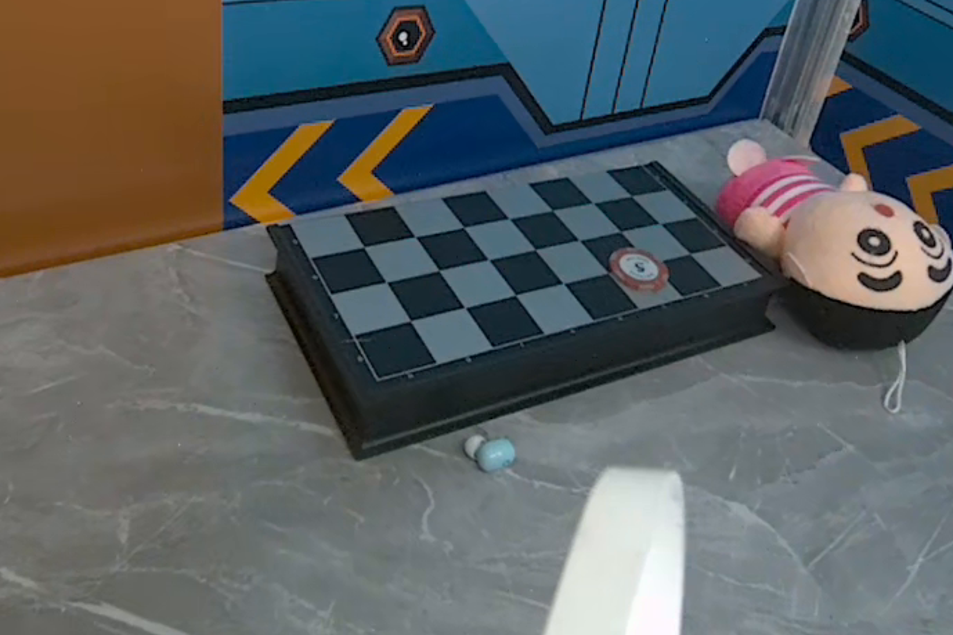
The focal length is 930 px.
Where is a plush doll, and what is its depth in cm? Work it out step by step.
Pixel: (873, 269)
Opposite edges: (726, 186), (932, 316)
Apparent span = sqrt((932 - 726)^2 + (316 - 186)^2) = 244 px
Physical span: about 16.8 cm
Depth = focal length * physical span / apparent span = 930 * 16.8 / 244 = 64.0 cm
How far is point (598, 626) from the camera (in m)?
0.091
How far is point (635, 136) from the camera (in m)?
0.888
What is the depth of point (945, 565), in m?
0.514
